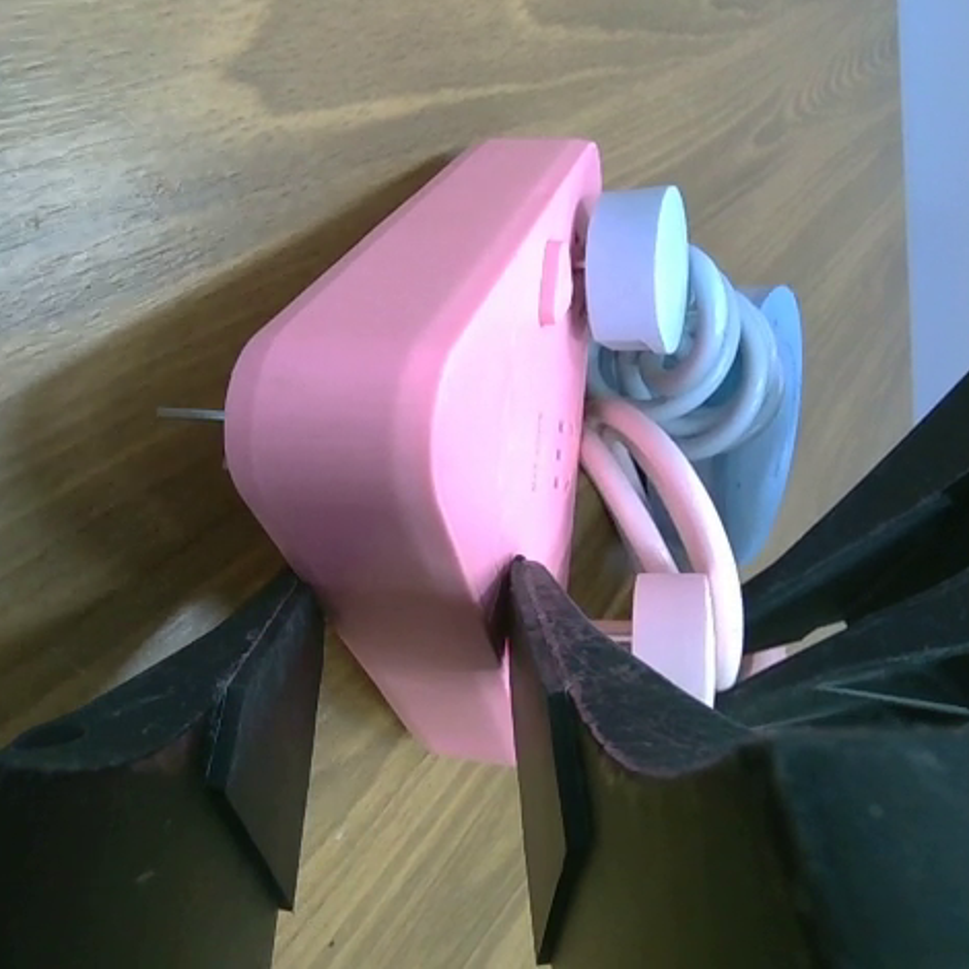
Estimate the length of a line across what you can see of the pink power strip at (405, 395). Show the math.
Real span ≈ 10.2 cm
Edges: (384, 695), (420, 191)
Span in the image = √((420 − 384)² + (695 − 191)²) = 505 px
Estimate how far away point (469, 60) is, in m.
0.206
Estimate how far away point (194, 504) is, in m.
0.155
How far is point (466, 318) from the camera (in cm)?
11.3
